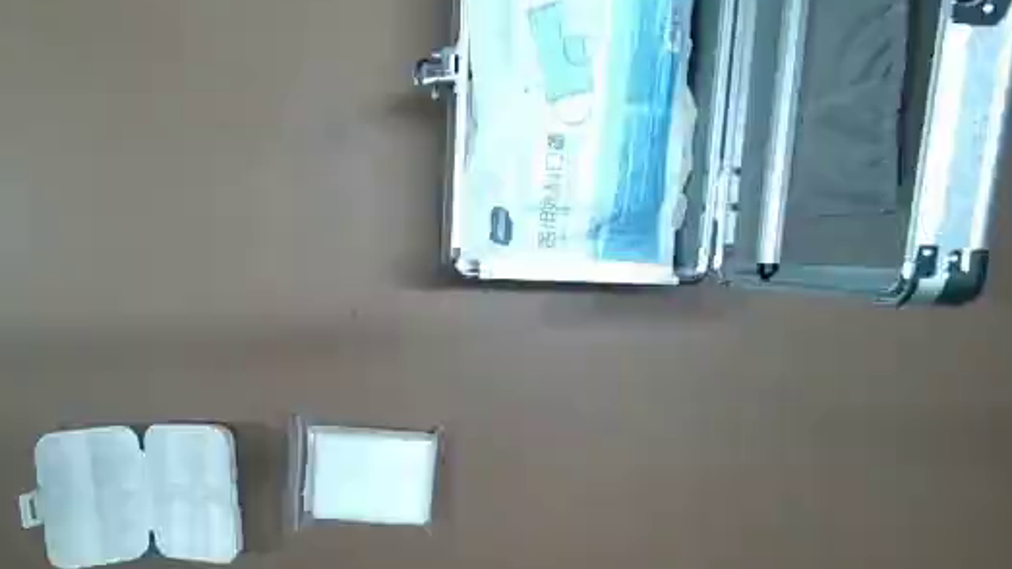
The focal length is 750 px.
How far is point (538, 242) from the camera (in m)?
0.485
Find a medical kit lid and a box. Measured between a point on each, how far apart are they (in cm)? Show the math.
Medical kit lid: pixel (865, 101), depth ≈ 36.3 cm
Box: pixel (366, 477), depth ≈ 57.8 cm
Difference in the image plane ≈ 33.2 cm
Depth difference = 57.8 - 36.3 = 21.5 cm
Total distance = √(difference in the image plane² + depth difference²) = √(33.2² + 21.5²) = 39.6 cm
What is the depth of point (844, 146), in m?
0.382
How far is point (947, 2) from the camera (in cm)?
28.5
